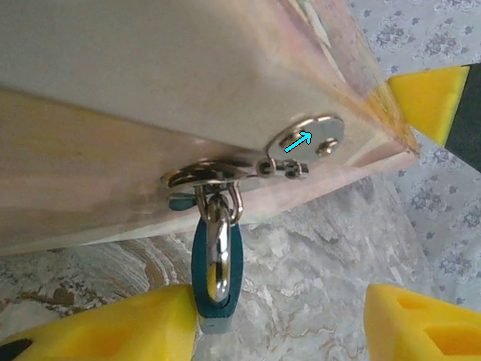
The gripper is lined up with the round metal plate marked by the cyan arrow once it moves 0.01 m to the right and 0.05 m up.
